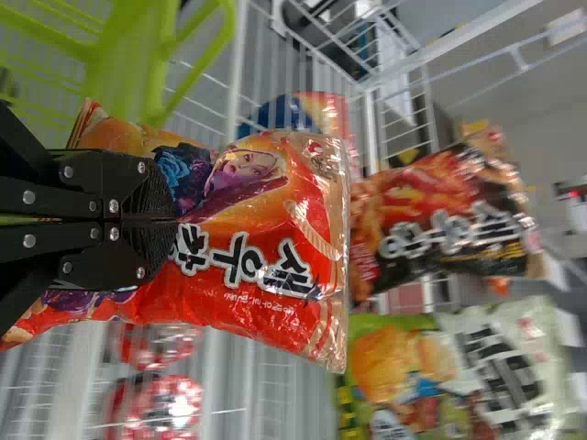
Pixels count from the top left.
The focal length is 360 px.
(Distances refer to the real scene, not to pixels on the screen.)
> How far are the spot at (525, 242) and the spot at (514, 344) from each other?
Close to 97 mm.
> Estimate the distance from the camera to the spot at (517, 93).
I'd say 1583 mm.
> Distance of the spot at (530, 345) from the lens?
Estimated at 335 mm.
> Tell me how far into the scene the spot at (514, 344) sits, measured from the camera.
It's 338 mm away.
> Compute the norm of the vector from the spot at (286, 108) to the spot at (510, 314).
Somewhere around 376 mm.
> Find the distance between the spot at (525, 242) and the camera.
Maybe 346 mm.
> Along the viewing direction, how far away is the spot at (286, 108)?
Estimated at 516 mm.
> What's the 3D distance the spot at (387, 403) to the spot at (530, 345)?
Around 145 mm.
